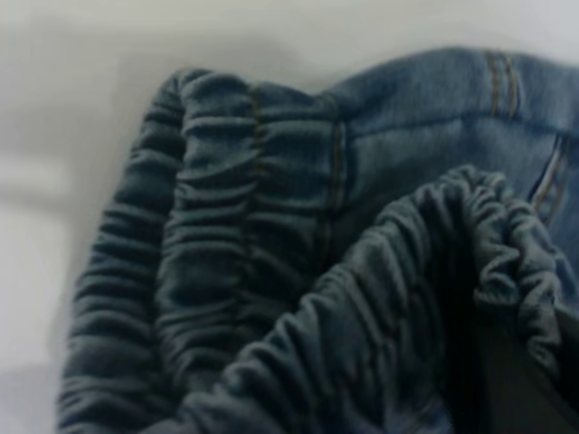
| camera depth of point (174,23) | 162 mm |
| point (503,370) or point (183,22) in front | point (503,370) |
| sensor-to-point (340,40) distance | 176 mm |
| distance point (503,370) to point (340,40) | 117 mm |
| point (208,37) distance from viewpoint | 165 mm |
